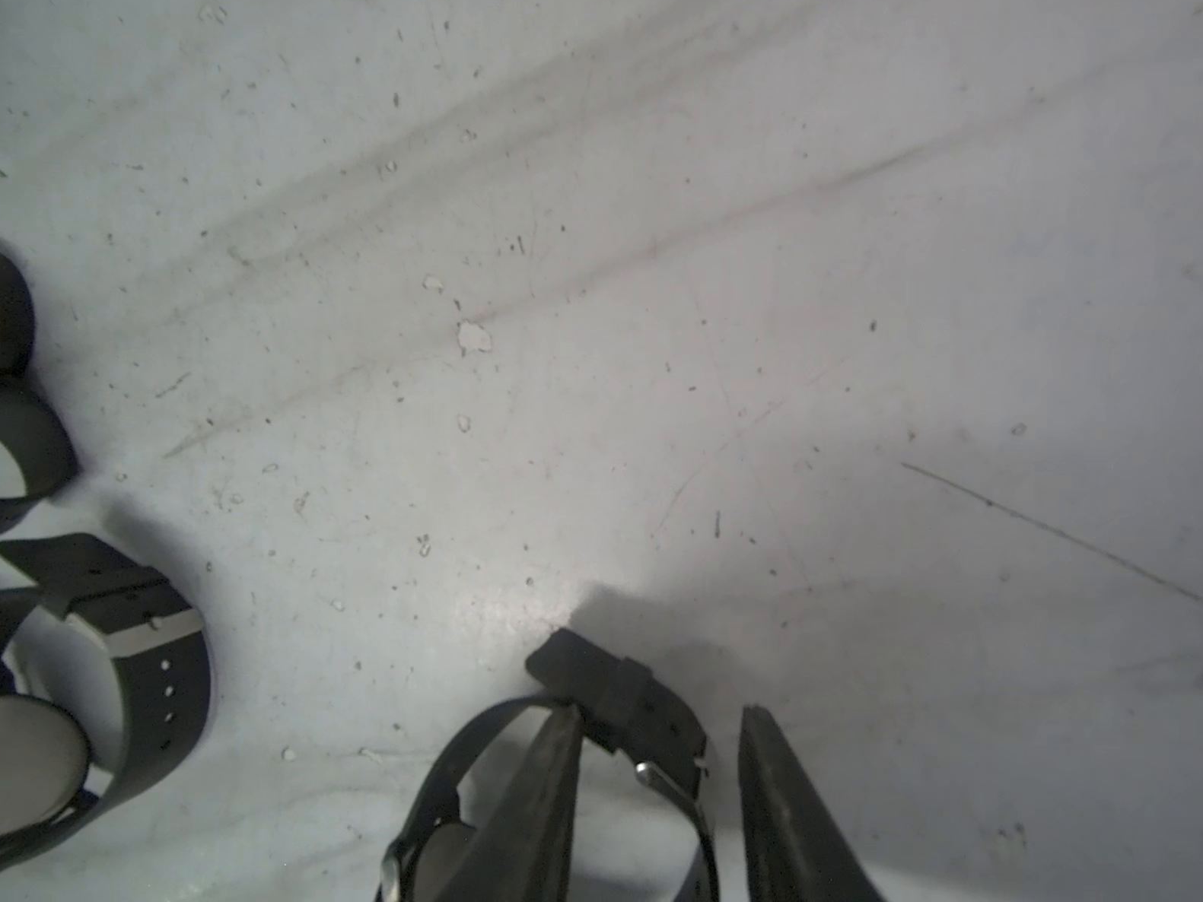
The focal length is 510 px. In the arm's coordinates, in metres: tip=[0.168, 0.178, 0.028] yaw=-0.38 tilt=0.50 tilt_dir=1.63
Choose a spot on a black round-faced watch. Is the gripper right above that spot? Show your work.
Black round-faced watch: pixel (106, 595)
Where the gripper would land: (664, 735)
Gap right in the image: about -0.141 m
Gap up in the image: about 0.015 m
Image right, in the arm's axes = (cos(yaw), sin(yaw)) = (cos(-0.38), sin(-0.38)) = (0.929, -0.371)
Image up, in the arm's axes = (-sin(yaw), cos(yaw)) = (0.371, 0.929)
Move = gap right * image right + gap up * image up = -0.141 * (0.929, -0.371) + 0.015 * (0.371, 0.929) = (-0.125, 0.066) m
Goal = tip + move = (0.168, 0.178) + (-0.125, 0.066) = (0.043, 0.244) m
Distance to move = sqrt((-0.125)^2 + 0.066^2) = 0.141 m
Lined up (within 0.02 m)? 0.141 >= 0.02, so no
